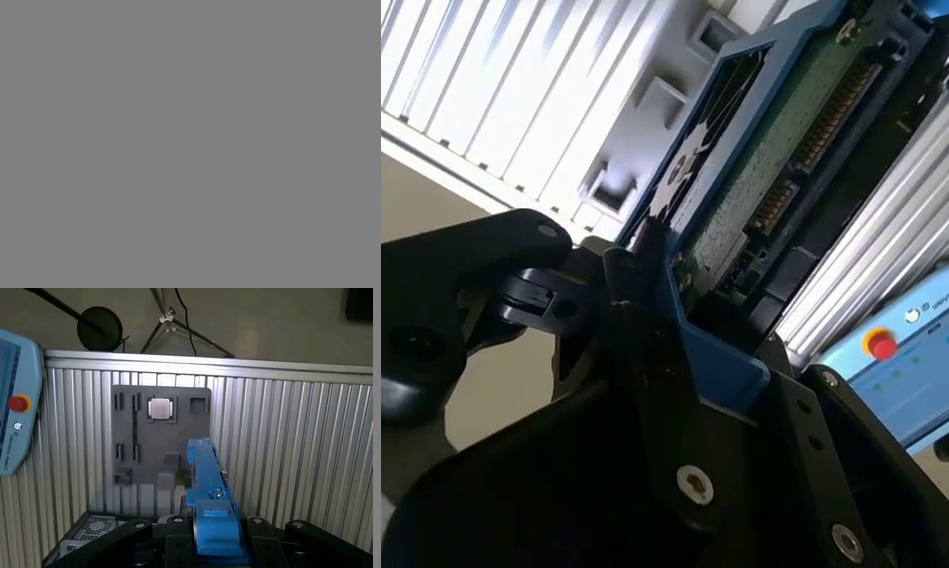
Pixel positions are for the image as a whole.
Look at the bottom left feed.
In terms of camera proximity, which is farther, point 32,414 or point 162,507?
point 162,507

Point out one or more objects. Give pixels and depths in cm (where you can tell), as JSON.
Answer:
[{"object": "tabletop", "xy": [292, 434], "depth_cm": 49.8}, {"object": "disk", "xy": [224, 474]}, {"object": "grey holder", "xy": [157, 440], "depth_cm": 49.2}]

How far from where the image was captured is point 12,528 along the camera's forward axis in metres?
0.538

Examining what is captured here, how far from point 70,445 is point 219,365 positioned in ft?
1.194

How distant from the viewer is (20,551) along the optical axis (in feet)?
1.810

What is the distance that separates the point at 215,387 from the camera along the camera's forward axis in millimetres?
485

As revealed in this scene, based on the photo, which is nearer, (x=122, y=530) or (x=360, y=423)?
(x=122, y=530)

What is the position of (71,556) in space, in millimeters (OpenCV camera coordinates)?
(-43, 48, 87)

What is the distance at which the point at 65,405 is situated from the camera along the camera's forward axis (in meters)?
0.489

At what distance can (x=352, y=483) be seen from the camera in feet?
1.686

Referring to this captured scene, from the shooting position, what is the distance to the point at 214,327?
119.4 cm

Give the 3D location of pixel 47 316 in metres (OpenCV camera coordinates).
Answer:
(-0.729, -0.603, 1.198)

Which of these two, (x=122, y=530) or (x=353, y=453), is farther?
(x=353, y=453)

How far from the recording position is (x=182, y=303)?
1.163 meters

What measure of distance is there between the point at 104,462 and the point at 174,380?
236mm

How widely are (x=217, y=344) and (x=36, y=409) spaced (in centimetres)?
93.1

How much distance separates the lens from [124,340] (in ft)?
3.874

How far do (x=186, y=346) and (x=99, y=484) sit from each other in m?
0.879
